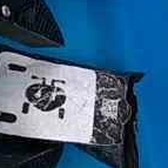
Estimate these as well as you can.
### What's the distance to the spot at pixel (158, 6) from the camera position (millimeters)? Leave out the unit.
215

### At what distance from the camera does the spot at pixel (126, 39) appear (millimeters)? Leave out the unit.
253

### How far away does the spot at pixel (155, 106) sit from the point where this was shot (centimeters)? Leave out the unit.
23.5

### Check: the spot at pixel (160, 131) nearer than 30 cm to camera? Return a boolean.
True

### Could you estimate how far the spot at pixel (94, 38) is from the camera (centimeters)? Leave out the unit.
25.3

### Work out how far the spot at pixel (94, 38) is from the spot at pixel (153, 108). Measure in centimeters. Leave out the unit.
8.9

